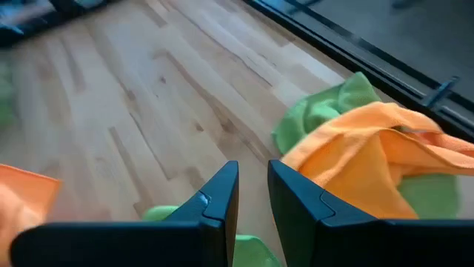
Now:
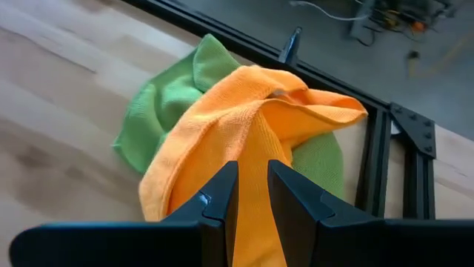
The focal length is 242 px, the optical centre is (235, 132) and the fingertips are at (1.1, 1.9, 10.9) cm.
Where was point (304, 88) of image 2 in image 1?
[436, 132]
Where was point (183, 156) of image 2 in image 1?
[314, 149]
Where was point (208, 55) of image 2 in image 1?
[353, 88]
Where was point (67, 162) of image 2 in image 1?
[243, 134]
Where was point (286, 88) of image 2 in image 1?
[412, 126]
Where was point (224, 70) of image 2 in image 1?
[363, 101]
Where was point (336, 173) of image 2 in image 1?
[445, 210]
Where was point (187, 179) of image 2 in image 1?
[313, 163]
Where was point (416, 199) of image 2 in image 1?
out of view
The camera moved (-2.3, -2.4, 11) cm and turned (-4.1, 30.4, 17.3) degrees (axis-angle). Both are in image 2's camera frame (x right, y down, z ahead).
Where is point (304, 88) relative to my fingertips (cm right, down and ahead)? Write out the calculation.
Same point in image 1: (436, 132)
Lens distortion: small
With the camera's turn undone = (436, 132) rotated by (4.1, -30.4, -17.3) degrees = (268, 86)
Disparity in x = 268 - 304 = -36 px
Pixels from centre = 268 - 235 = 33 px
Depth = (focal length · move right - pixels from centre · move ahead) / disparity = (242 · (-2.3) - 33 · 11) / (-36) = (-556.6 - 363) / (-36) = -919.6 / (-36) = 25.5 cm
Right of the camera = (x - centre x) · depth / focal length = (304 - 235) · 25.5 / 242 = 7.3 cm
Down from the camera = (y - centre y) · depth / focal length = (88 - 132) · 25.5 / 242 = -4.6 cm
Offset = (right, down, depth) - fingertips = (7.3, -4.6, 25.5) - (1.1, 1.9, 10.9) = (6.2, -6.5, 14.6) cm
If I closed now, would that point be between the fingertips? no
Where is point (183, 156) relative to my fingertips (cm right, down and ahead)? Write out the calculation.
Same point in image 1: (314, 149)
Lens distortion: small
With the camera's turn undone = (314, 149) rotated by (4.1, -30.4, -17.3) degrees = (183, 127)
Disparity in y = 127 - 156 = -29 px
Pixels from centre = 127 - 132 = -5 px
Depth = (focal length · move down - pixels from centre · move ahead) / disparity = (242 · (-2.4) - (-5) · 11) / (-29) = (-580.8 - (-55)) / (-29) = -525.8 / (-29) = 18.1 cm
Right of the camera = (x - centre x) · depth / focal length = (183 - 235) · 18.1 / 242 = -3.9 cm
Down from the camera = (y - centre y) · depth / focal length = (156 - 132) · 18.1 / 242 = 1.8 cm
Offset = (right, down, depth) - fingertips = (-3.9, 1.8, 18.1) - (1.1, 1.9, 10.9) = (-5.0, -0.1, 7.2) cm
If I closed now, would that point be between the fingertips? no
